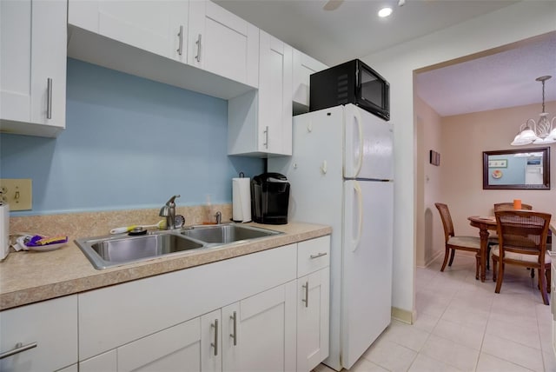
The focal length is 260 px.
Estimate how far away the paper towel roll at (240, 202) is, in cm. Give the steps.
Endpoints: (241, 177), (241, 222)
Actual size ≈ 31.9 cm
Size in the image = 222 - 177 = 45 px
Depth = focal length · actual size / size in the image = 260 · 31.9 / 45 = 184.3 cm
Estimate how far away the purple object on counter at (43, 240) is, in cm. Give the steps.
Endpoints: (24, 241), (67, 237)
Actual size ≈ 17.2 cm
Size in the image = √((67 - 24)² + (241 - 237)²) = 43 px
Depth = focal length · actual size / size in the image = 260 · 17.2 / 43 = 104.0 cm
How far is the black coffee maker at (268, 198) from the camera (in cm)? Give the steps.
Endpoints: (271, 172), (271, 224)
Actual size ≈ 35.8 cm
Size in the image = 224 - 172 = 52 px
Depth = focal length · actual size / size in the image = 260 · 35.8 / 52 = 179.0 cm
